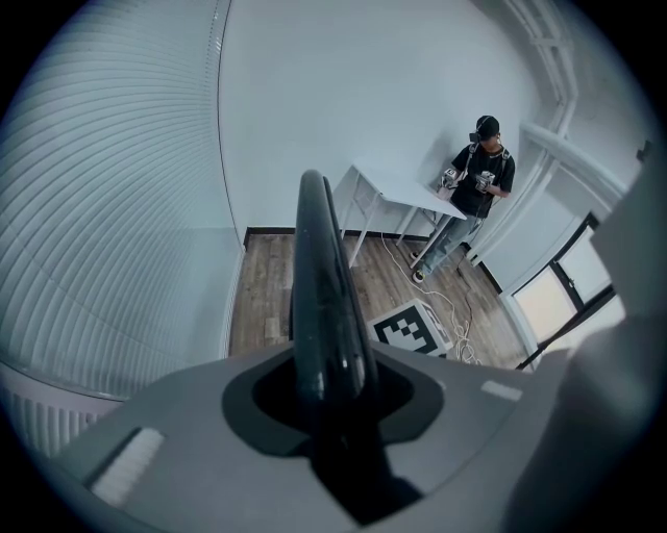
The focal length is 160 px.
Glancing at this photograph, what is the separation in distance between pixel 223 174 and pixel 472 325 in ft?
7.532

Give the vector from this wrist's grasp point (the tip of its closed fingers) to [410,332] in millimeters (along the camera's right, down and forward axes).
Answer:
(81, 24, 50)

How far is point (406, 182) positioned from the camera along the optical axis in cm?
103.3

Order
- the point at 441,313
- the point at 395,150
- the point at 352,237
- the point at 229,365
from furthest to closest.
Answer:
the point at 352,237 > the point at 441,313 > the point at 395,150 > the point at 229,365

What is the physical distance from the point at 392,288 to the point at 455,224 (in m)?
0.778

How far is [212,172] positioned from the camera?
1.949 ft

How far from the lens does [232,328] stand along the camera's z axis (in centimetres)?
82.5

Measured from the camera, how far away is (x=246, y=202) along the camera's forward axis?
114.0 centimetres

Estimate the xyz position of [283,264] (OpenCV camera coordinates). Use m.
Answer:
(-0.378, 0.000, 1.221)

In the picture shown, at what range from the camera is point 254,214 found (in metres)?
1.244

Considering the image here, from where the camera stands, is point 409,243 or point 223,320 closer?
point 223,320

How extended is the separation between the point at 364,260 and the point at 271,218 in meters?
0.925

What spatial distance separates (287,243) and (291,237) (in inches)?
3.23

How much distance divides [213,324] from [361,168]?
133.2 cm

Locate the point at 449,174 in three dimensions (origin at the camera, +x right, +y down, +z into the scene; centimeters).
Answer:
(94.9, -73.0, 97.9)

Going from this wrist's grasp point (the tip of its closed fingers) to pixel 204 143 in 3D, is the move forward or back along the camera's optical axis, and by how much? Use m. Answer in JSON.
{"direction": "forward", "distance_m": 0.353}

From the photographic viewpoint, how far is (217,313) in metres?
0.708

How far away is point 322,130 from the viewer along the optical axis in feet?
2.782

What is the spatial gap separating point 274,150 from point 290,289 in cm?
98.5

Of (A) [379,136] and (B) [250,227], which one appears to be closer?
(A) [379,136]

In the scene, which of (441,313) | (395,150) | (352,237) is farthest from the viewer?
(352,237)

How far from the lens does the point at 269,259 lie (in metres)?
1.223

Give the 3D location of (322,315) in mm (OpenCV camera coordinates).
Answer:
(-5, 26, 78)

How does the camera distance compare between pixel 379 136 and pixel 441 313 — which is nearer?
pixel 379 136

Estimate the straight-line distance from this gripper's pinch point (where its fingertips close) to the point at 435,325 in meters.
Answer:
0.125

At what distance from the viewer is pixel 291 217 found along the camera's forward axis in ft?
4.363

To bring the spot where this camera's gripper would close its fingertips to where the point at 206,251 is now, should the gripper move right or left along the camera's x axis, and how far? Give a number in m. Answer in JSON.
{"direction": "left", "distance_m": 0.599}
